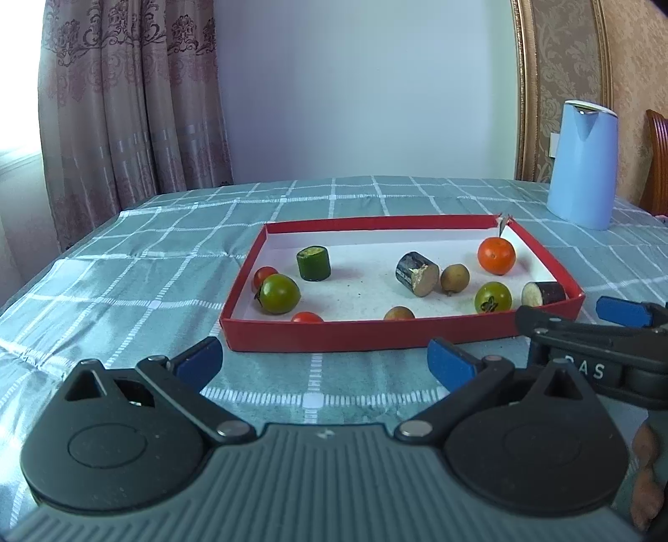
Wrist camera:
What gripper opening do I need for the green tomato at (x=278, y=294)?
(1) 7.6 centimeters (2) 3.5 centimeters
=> 2
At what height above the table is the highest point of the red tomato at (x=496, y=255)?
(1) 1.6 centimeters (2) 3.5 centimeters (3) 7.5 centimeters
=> 2
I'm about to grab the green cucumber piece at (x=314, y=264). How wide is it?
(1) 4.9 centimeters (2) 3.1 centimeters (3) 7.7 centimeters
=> 2
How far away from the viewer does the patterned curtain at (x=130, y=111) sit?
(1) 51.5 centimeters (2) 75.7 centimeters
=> 2
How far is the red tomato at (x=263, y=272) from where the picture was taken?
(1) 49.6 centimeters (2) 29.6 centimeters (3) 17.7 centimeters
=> 2
